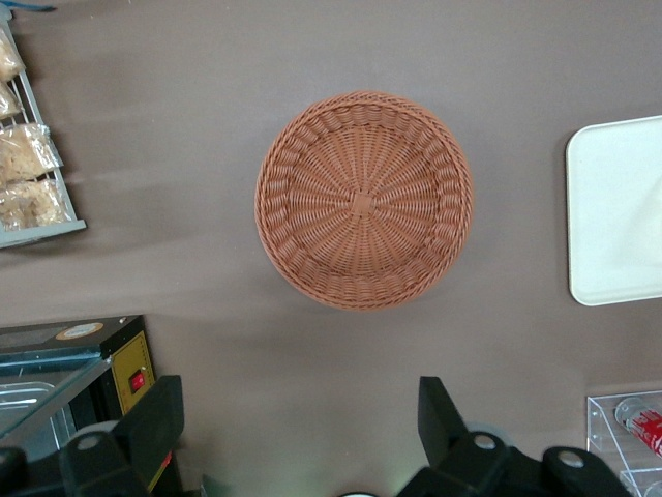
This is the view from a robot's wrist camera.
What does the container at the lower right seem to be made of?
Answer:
It seems to be made of clear plastic.
Give me the direct distance from the basket at (365, 199) to the tray at (617, 207). Use cm.
Answer:
36.8
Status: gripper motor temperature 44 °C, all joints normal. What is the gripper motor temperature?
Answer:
44 °C
how far away is the spot at (82, 238) from the camera in this shot
Use cm.
Answer:
61.8
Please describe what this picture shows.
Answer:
A grey surface seen from above holds a round brown woven basket, a white tray, a rack of wrapped packages, a black and yellow machine and a clear container with a red and white item, with black gripper parts at the bottom edge.
camera to the spot at (129, 192) distance pls
Use cm.
Answer:
60.2
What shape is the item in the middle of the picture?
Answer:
It is round.
